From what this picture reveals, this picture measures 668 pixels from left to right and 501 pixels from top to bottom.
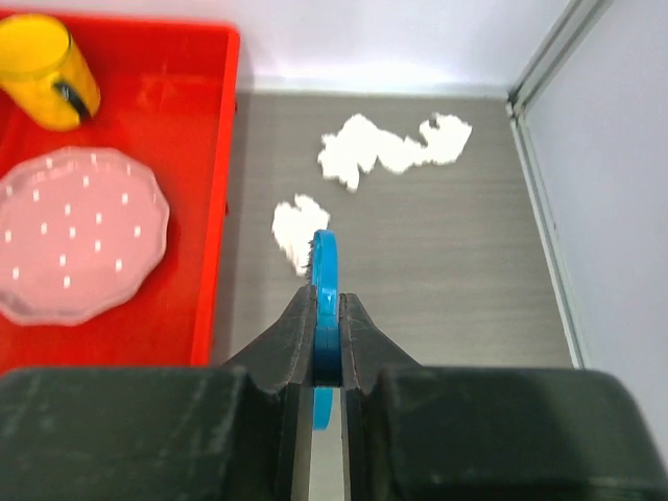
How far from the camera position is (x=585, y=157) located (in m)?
0.483

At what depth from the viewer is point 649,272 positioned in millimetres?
399

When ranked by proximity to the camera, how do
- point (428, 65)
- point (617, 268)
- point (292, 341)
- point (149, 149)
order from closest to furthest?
1. point (292, 341)
2. point (617, 268)
3. point (149, 149)
4. point (428, 65)

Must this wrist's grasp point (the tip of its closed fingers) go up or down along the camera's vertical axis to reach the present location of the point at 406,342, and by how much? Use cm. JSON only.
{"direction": "down", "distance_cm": 8.0}

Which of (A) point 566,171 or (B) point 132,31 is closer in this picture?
(B) point 132,31

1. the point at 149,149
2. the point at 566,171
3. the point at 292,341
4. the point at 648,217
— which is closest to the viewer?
the point at 292,341

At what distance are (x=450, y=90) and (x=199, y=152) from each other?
35.6cm

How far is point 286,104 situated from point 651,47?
39.6 cm

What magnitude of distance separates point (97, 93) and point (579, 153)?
589mm

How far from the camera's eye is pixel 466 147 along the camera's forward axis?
0.534 m

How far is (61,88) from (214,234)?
0.781 ft

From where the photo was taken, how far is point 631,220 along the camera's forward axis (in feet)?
1.372

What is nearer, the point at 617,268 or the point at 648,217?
the point at 648,217

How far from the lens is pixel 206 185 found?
47.2 cm

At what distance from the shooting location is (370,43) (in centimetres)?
52.0

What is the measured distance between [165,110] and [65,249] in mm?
206

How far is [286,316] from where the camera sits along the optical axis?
111 mm

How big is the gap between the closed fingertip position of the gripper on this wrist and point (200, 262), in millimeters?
320

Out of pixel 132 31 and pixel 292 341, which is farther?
pixel 132 31

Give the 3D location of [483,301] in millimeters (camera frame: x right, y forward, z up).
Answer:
(166, 456, -57)

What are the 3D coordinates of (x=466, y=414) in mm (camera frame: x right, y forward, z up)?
(10, 32, -13)

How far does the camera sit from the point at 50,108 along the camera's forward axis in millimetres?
444

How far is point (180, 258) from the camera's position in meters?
0.437

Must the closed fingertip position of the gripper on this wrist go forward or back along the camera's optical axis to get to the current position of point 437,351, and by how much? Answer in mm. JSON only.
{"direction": "forward", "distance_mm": 280}

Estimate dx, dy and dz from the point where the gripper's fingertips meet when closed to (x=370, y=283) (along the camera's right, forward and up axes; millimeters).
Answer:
(41, 301, -19)

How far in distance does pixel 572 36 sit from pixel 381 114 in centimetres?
24.5

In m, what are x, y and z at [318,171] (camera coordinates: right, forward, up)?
(-0.020, 0.498, 0.095)
